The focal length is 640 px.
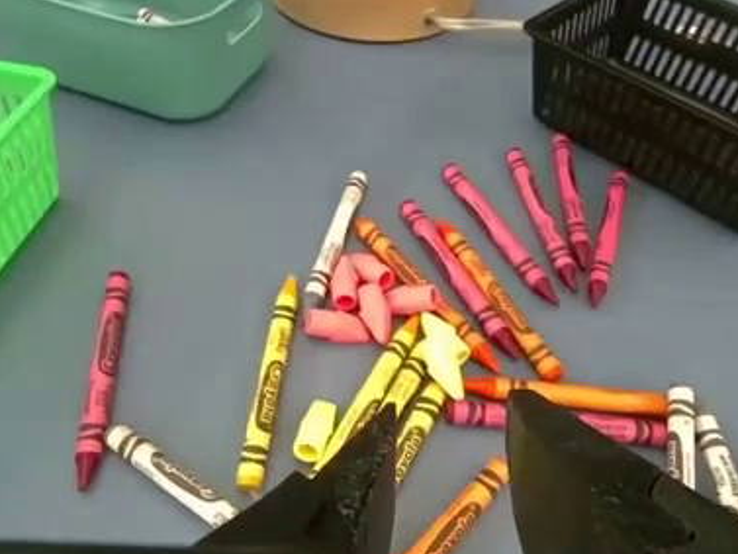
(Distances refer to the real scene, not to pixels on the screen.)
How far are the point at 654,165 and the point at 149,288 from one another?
0.795 ft

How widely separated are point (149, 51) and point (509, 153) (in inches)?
7.02

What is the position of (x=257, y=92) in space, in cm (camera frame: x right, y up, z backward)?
(-6.2, 10.1, -35.5)

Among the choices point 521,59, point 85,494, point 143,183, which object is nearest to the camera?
point 85,494

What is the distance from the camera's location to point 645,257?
28.9cm

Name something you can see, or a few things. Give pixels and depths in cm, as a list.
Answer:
- black basket [686,69]: 36.9 cm

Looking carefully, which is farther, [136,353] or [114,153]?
[114,153]

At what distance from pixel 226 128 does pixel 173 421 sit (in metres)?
0.170

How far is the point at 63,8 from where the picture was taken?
0.294 m

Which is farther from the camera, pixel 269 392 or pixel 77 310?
pixel 77 310

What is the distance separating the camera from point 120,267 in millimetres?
270

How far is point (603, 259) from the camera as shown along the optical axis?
277 mm

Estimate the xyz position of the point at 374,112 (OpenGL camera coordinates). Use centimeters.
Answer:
(0.3, 8.9, -34.9)

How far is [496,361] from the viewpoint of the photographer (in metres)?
0.244

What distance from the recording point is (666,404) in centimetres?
23.0

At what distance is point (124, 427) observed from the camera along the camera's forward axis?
216 mm

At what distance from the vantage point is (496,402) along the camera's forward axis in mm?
235

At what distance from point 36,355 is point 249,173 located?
0.128 metres
